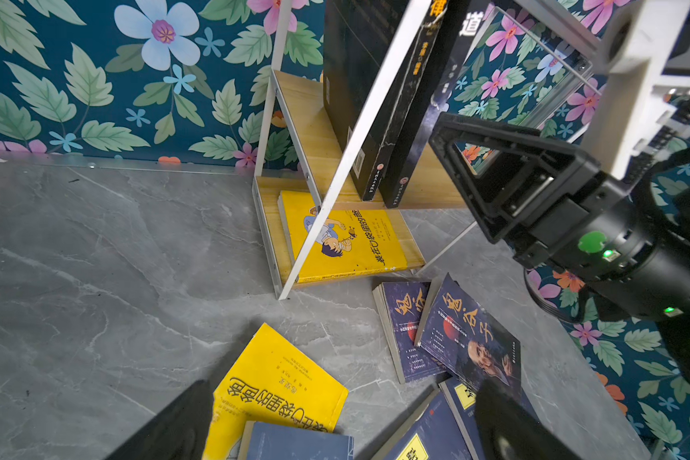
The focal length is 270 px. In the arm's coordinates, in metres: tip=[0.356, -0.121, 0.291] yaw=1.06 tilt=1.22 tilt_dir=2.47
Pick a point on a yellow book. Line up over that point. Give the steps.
Yellow book: pixel (342, 241)
Where the gripper would land: (246, 459)
Offset right in the image ≈ 0.089 m
Offset up in the image ≈ 0.268 m
Image right, in the arm's axes = (cos(yaw), sin(yaw)) = (cos(1.06), sin(1.06)) = (0.489, 0.872)
Image up, in the arm's axes = (-sin(yaw), cos(yaw)) = (-0.872, 0.489)
Move = offset right × image right + offset up × image up = 0.089 × (0.489, 0.872) + 0.268 × (-0.872, 0.489) = (-0.190, 0.209) m
Goal = tip + move = (0.356, -0.121) + (-0.190, 0.209) = (0.166, 0.088) m
Distance to move = √((-0.190)² + 0.209²) = 0.282 m
Lined up before moving (within 0.02 m)? 0.282 ≥ 0.02, so no
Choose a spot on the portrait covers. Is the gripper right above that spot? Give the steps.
Portrait covers: pixel (467, 340)
Where the gripper would land: (246, 459)
Offset right in the image ≈ 0.342 m
Offset up in the image ≈ 0.161 m
Image right, in the arm's axes = (cos(yaw), sin(yaw)) = (cos(1.06), sin(1.06)) = (0.489, 0.872)
Image up, in the arm's axes = (-sin(yaw), cos(yaw)) = (-0.872, 0.489)
Move = offset right × image right + offset up × image up = 0.342 × (0.489, 0.872) + 0.161 × (-0.872, 0.489) = (0.027, 0.377) m
Goal = tip + move = (0.356, -0.121) + (0.027, 0.377) = (0.383, 0.256) m
Distance to move = √(0.027² + 0.377²) = 0.378 m
Lined up (within 0.02 m)? 0.378 ≥ 0.02, so no
